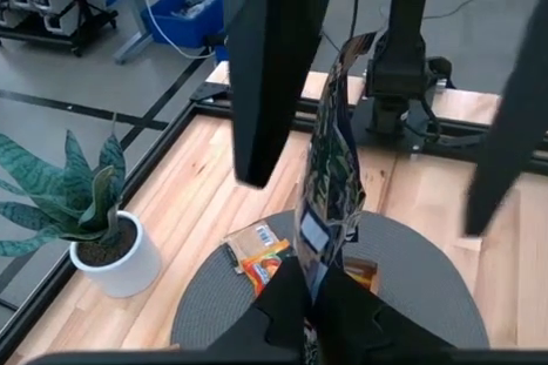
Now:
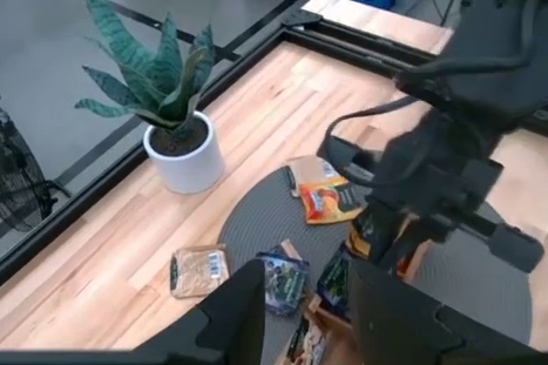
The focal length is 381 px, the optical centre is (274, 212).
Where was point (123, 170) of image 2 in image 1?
[55, 287]
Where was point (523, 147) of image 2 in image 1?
[437, 171]
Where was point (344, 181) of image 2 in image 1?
[284, 245]
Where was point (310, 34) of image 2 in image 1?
[220, 104]
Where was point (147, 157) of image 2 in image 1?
[77, 270]
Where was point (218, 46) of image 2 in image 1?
[136, 116]
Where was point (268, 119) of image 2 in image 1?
[196, 197]
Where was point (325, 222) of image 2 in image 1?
hidden
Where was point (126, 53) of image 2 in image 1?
[31, 176]
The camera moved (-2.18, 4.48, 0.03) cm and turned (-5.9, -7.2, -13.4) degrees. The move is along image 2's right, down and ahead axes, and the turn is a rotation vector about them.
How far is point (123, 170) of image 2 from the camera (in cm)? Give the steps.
Same point in image 1: (55, 287)
Lens distortion: small
Without the rotation = (55, 287) rotated by (5.9, 7.2, 13.4) degrees = (110, 200)
Shift in y = 200 - 170 = 30 px
Pixels from centre = 200 - 212 = -12 px
Depth = (focal length * move down - pixels from centre * move ahead) / shift = (381 * 4.48 - (-12) * 0.03) / 30 = (1706.88 - (-0.36)) / 30 = 1707.24 / 30 = 56.9 cm
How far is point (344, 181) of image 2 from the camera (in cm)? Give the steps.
Same point in image 1: (284, 245)
Lens distortion: small
Without the rotation = (284, 245) rotated by (5.9, 7.2, 13.4) degrees = (328, 213)
Shift in y = 213 - 181 = 32 px
Pixels from centre = 213 - 212 = 1 px
Depth = (focal length * move down - pixels from centre * move ahead) / shift = (381 * 4.48 - 1 * 0.03) / 32 = (1706.88 - 0.03) / 32 = 1706.85 / 32 = 53.3 cm
